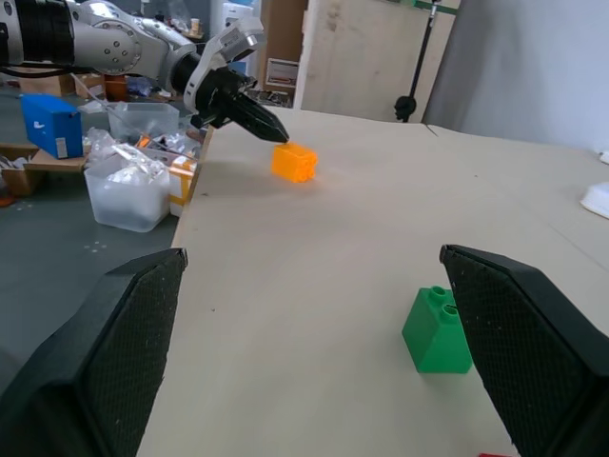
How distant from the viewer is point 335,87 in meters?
1.131

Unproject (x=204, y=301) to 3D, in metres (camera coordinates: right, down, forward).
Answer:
(-0.061, 0.048, 0.239)

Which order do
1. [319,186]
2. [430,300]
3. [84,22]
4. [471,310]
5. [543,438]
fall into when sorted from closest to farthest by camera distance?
[543,438] < [471,310] < [430,300] < [84,22] < [319,186]

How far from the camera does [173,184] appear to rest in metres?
1.272

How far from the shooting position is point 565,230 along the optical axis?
42.3 centimetres

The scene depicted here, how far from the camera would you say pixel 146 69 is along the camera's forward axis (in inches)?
15.49

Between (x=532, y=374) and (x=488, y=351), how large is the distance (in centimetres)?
1.3

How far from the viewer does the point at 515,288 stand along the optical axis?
0.073 metres

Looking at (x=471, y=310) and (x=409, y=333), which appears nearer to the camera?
(x=471, y=310)

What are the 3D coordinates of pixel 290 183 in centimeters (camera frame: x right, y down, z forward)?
(-1.1, -4.8, 41.7)

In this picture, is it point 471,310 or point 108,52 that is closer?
point 471,310

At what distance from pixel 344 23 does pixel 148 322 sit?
1143 mm

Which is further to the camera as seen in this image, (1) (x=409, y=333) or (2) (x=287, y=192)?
(2) (x=287, y=192)

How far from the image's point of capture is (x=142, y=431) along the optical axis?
71mm

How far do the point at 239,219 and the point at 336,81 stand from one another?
2.980ft

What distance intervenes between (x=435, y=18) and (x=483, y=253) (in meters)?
1.140

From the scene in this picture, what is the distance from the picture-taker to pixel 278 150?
0.417 meters

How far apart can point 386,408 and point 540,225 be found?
1.130ft

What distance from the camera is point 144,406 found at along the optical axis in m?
0.072

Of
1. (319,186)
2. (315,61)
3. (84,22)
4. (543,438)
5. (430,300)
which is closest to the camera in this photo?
(543,438)

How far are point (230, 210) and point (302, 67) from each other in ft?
2.902

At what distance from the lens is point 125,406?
6.5 centimetres

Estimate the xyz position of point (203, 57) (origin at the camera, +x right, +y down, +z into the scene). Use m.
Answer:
(-0.102, -0.178, 0.393)
